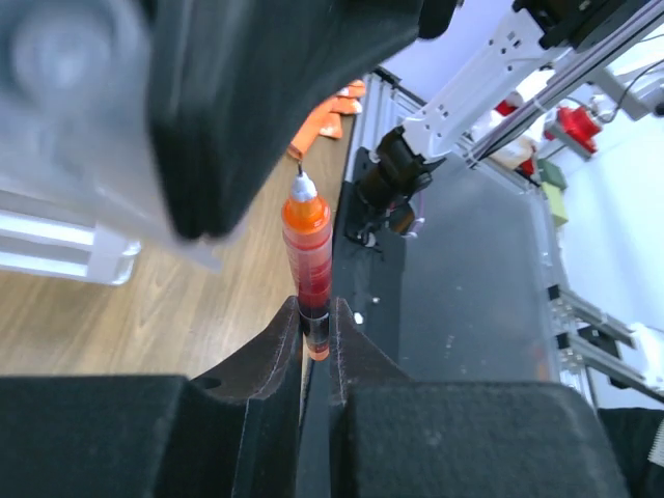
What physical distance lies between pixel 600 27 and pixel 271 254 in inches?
16.04

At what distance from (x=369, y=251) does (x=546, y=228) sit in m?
0.583

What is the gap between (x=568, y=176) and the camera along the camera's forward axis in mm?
2791

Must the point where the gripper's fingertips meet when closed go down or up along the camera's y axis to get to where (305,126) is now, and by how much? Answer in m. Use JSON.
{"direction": "up", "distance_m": 0.217}

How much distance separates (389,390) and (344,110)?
735 mm

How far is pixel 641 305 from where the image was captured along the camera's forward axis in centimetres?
193.6

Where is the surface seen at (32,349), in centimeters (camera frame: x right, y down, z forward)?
(-25.6, 8.1, 34.0)

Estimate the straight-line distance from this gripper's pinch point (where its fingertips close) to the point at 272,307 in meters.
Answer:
0.344

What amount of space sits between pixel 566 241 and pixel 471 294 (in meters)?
2.212

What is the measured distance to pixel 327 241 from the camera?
0.099 meters

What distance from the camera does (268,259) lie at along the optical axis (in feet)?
1.671

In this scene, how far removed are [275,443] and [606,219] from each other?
279.9cm

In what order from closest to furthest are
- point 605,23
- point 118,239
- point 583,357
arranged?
point 118,239 → point 605,23 → point 583,357

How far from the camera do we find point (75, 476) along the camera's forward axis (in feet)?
0.096

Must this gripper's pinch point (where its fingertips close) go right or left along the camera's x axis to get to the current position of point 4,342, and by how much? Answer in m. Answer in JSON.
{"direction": "left", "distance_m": 0.266}

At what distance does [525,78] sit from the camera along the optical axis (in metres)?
0.429

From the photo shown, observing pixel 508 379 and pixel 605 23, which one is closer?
pixel 605 23

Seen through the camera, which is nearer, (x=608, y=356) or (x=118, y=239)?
(x=118, y=239)

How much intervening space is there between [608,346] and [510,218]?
353mm

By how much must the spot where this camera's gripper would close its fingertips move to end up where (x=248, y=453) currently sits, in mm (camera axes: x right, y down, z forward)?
(-5, 8, -96)

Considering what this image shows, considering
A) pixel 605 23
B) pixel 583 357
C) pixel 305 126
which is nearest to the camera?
pixel 605 23

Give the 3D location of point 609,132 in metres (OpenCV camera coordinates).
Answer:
(1.810, -0.801, 2.646)

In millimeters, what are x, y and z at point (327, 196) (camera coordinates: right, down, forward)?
(-11, -87, 618)

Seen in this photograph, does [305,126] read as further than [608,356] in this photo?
No

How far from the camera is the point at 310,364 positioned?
0.085 m

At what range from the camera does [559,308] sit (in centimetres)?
83.2

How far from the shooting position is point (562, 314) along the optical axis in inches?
32.90
